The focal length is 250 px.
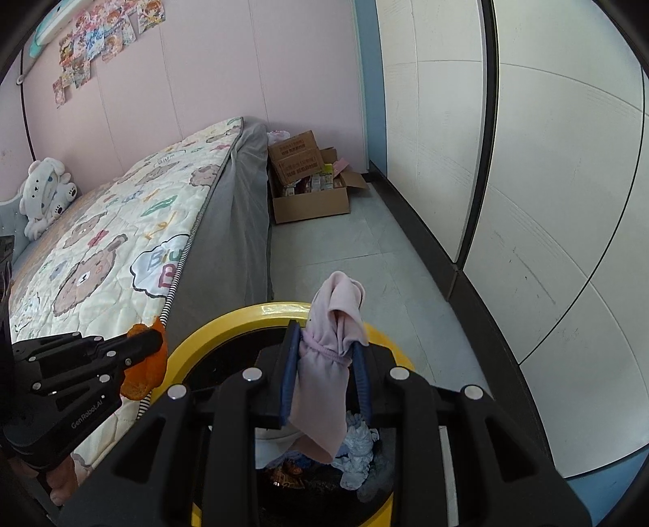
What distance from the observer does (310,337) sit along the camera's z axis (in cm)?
11.0

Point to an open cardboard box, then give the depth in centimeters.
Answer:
(312, 191), 148.6 centimeters

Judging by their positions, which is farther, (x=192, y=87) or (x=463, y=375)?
(x=192, y=87)

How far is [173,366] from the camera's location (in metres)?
0.21

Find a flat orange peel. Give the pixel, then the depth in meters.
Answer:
(144, 371), 0.133 meters

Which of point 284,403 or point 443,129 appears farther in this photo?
point 443,129

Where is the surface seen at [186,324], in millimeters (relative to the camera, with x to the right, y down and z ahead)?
(-186, 82, 288)

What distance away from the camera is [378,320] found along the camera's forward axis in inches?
34.52

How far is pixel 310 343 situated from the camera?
0.348ft

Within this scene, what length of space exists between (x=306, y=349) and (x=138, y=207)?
0.70 m

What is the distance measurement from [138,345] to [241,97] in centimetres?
159.3

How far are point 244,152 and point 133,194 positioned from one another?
1.533 ft

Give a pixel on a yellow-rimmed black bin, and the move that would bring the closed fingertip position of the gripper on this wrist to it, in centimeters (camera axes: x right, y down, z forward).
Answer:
(227, 320), offset (-11.0, 2.8, 12.7)

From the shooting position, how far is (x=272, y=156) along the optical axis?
1259mm

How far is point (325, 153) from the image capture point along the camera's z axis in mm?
1529

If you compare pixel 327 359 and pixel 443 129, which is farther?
pixel 443 129

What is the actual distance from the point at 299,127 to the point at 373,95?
1.704 ft

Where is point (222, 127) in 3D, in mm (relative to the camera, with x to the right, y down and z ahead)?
(-608, -800, 1217)

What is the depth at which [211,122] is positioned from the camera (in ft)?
4.25

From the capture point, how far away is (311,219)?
142.3 centimetres

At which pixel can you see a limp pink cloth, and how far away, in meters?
(325,385), 0.101 meters

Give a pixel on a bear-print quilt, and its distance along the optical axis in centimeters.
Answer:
[114,243], 39.0 centimeters
